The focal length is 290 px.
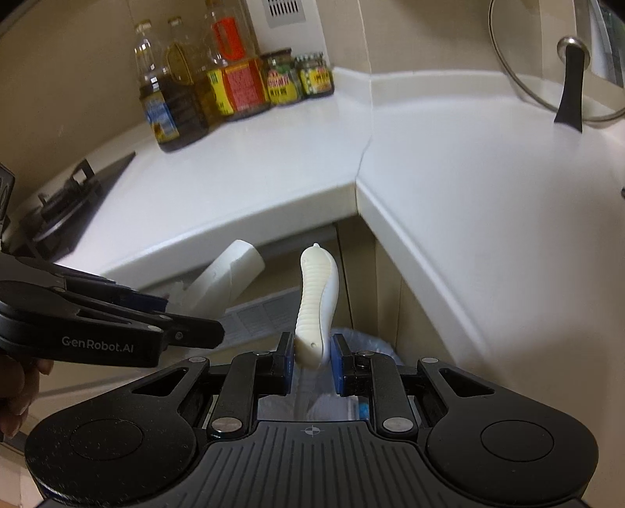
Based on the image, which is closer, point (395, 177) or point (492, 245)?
point (492, 245)

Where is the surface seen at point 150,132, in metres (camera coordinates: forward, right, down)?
(0.639, -0.429, -0.376)

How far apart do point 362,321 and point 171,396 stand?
16.02 inches

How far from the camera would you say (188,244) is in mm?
260

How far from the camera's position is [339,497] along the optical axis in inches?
1.51

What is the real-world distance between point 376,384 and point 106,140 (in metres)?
0.894

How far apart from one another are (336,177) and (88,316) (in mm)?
236

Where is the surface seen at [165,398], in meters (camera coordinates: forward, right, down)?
(0.064, -0.037, 0.032)

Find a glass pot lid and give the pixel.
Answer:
(546,70)

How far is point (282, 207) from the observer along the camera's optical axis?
26.2 centimetres

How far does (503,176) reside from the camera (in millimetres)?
230

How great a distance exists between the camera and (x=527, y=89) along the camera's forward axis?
373 mm

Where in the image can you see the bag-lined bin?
(363, 346)

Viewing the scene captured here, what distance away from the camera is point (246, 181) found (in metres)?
0.306

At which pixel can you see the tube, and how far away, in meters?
(226,276), 0.182 meters

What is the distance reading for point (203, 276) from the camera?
7.16 inches

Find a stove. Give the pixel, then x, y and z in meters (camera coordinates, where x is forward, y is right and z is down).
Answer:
[66,195], at (0.421, -0.488, -0.154)

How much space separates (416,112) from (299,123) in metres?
0.184

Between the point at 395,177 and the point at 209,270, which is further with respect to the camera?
the point at 395,177

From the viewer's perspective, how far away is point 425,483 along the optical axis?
39 mm
